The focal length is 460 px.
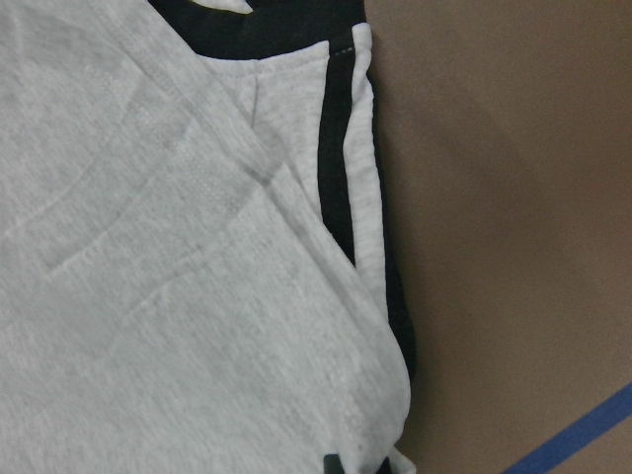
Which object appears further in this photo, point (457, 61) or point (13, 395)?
point (13, 395)

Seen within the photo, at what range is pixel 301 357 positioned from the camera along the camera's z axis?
175mm

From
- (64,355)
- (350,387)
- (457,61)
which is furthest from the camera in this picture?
(64,355)

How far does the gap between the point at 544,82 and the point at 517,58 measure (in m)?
0.014

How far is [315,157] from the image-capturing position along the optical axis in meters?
0.186

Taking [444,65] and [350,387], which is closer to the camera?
[350,387]

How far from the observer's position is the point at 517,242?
179mm

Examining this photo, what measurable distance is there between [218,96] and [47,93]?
85 mm

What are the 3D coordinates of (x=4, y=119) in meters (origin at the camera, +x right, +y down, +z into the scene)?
(-0.147, -0.054, 0.214)

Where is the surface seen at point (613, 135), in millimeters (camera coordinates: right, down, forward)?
(112, -38, 173)

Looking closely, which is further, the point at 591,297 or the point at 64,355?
the point at 64,355

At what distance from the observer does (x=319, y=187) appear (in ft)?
0.603

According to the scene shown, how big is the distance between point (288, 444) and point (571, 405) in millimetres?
111

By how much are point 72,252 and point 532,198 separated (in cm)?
20.1

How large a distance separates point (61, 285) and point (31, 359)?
0.129ft

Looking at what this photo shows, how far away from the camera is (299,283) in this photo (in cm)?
18.0

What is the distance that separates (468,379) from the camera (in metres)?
0.183

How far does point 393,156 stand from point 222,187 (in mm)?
73

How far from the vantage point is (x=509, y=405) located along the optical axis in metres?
0.181

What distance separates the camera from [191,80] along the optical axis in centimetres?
19.8

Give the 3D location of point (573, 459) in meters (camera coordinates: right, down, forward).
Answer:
(0.100, 0.088, 0.178)

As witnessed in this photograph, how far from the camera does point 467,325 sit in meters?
0.183

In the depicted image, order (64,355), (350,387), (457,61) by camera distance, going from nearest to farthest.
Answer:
(350,387), (457,61), (64,355)
